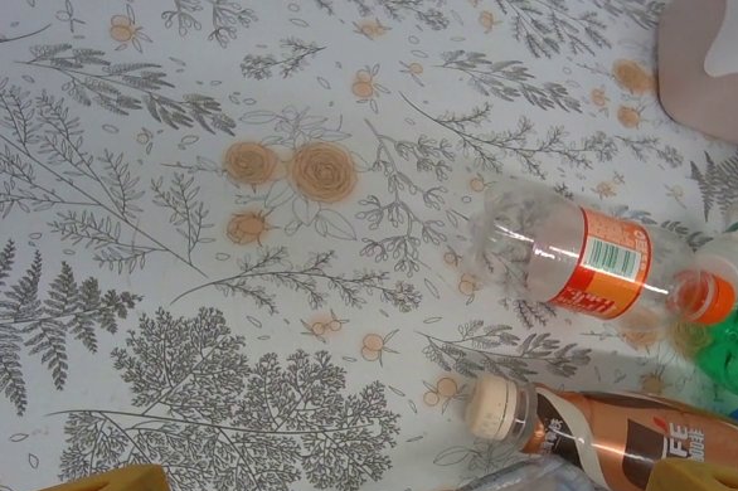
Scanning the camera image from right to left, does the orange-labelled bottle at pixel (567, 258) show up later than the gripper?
no

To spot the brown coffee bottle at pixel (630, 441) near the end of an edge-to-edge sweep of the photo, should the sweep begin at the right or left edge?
left

